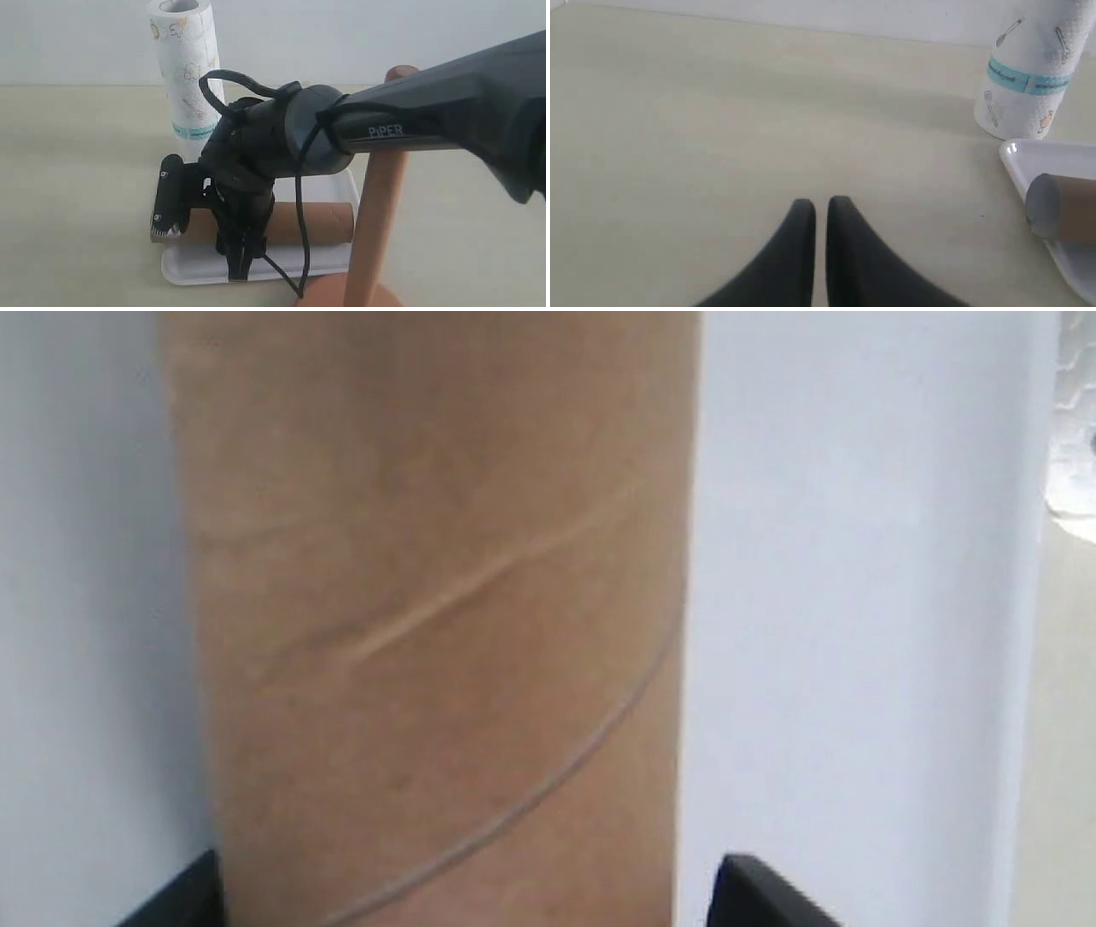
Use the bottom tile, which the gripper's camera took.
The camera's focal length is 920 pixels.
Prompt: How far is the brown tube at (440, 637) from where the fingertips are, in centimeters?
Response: About 5.2 cm straight-line.

